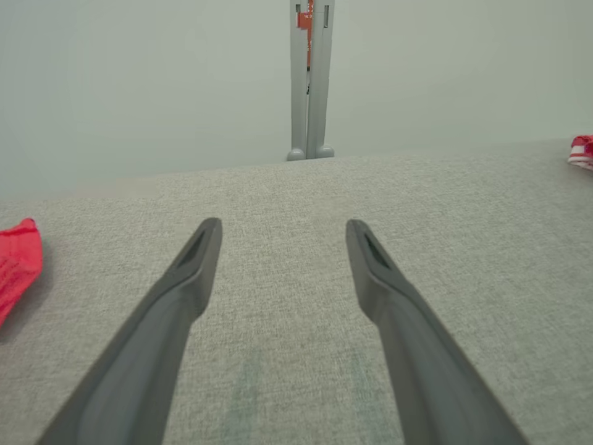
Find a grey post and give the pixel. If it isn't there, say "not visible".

(316, 80)

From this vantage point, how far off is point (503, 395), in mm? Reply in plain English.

Looks like 133 millimetres.

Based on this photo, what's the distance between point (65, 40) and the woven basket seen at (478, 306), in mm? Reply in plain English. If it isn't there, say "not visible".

not visible

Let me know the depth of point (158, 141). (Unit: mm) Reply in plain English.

563 millimetres from the camera.

